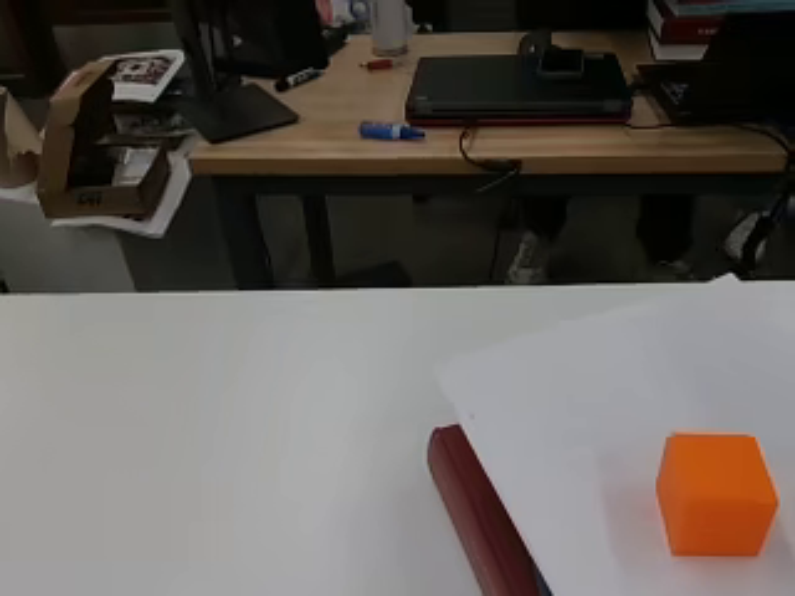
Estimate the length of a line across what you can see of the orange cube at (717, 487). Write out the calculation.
Real size ≈ 5.6 cm
Edges: (717, 433), (717, 555)
Apparent size = 555 − 433 = 122 px
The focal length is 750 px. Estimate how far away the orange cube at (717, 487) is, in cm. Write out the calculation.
Depth = focal length × real size ÷ apparent size = 750 × 5.6 ÷ 122 = 34.4 cm
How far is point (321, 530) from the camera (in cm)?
50.1
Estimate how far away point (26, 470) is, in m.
0.557
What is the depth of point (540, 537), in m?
0.368
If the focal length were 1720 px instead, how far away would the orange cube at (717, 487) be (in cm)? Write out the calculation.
Depth = focal length × real size ÷ apparent size = 1720 × 5.6 ÷ 122 = 79.0 cm
